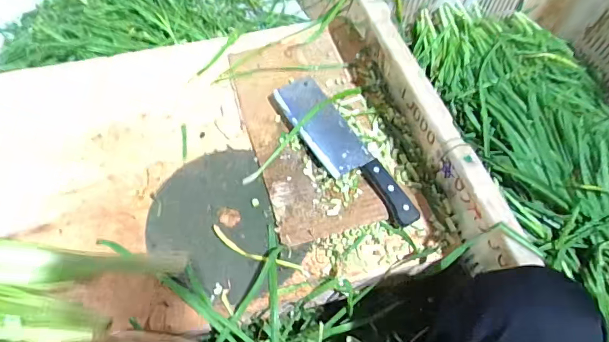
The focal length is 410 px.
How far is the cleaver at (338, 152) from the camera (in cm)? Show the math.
Edges: (286, 84), (401, 227)
Physical span ≈ 25.8 cm
Apparent span = sqrt((401 - 286)^2 + (227 - 84)^2) = 184 px
Depth = focal length * physical span / apparent span = 410 * 25.8 / 184 = 57.5 cm
